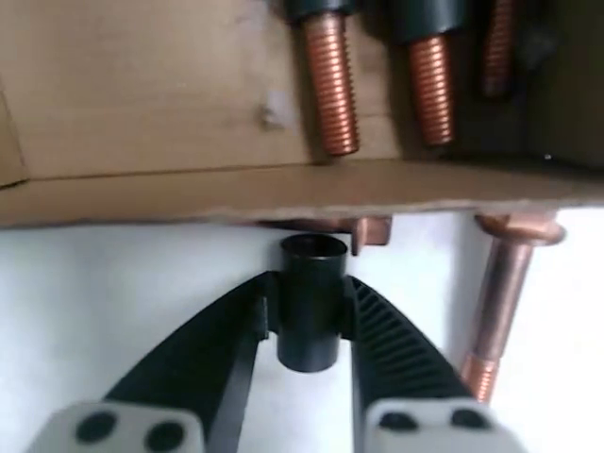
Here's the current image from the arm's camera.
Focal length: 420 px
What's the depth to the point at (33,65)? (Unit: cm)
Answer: ~11cm
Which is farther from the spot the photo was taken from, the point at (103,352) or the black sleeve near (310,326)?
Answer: The point at (103,352)
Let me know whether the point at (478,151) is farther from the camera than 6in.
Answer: Nope
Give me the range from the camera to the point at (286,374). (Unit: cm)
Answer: ~13cm
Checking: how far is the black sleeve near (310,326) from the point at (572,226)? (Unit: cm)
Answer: ~7cm
